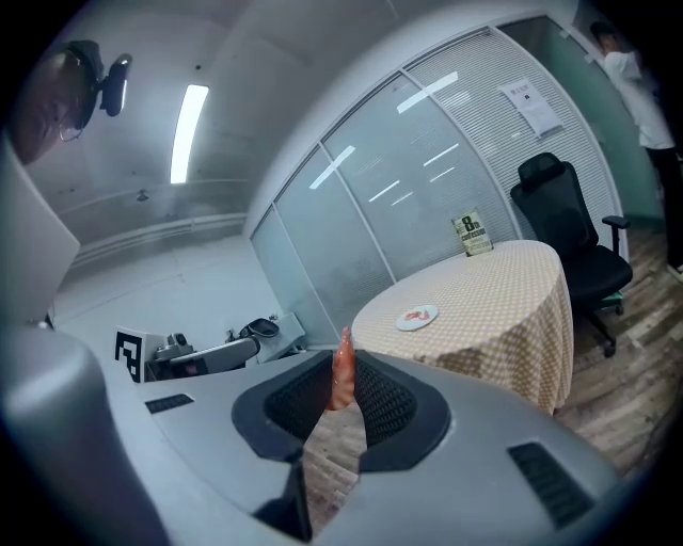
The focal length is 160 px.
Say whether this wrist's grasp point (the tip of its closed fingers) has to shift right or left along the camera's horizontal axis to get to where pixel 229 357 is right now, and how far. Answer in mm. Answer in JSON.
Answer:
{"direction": "left", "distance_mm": 123}

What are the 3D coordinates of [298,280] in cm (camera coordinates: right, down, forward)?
(-63.7, 13.4, 227.0)

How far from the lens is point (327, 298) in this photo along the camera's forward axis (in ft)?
6.67

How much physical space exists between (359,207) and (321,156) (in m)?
0.74

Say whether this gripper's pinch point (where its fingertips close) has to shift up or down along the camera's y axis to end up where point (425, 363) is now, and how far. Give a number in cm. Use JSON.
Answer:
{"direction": "down", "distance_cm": 16.8}

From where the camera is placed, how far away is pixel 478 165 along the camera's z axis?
2.730ft

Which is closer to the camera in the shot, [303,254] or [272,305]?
[303,254]

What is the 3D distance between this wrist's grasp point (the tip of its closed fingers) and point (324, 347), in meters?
2.54

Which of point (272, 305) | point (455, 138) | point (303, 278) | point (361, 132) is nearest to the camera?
point (455, 138)

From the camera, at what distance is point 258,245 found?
2.67 m

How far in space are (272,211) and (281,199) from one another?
274 millimetres

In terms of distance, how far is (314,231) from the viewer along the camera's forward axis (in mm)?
1860

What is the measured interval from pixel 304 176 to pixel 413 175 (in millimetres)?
1231

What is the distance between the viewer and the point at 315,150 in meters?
1.54

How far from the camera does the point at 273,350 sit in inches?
84.27

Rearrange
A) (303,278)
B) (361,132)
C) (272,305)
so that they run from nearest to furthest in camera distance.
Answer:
(361,132) → (303,278) → (272,305)

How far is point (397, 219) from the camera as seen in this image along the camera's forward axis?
1.31 meters

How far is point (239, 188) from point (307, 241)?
1.98 metres

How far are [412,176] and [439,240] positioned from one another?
561mm

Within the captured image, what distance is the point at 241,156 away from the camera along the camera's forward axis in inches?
82.08

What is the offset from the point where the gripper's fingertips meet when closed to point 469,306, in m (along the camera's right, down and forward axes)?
(0.390, 0.053, 0.304)

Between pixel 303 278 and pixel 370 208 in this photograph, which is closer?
pixel 370 208

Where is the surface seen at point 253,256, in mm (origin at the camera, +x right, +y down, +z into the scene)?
(-1670, -286, 2794)

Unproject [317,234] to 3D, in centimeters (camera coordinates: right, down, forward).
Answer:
(-29.3, -44.0, 184.0)

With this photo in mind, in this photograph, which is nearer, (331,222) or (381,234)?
(381,234)

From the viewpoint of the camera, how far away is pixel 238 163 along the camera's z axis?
216.5 cm

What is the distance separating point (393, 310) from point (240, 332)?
7.449 ft
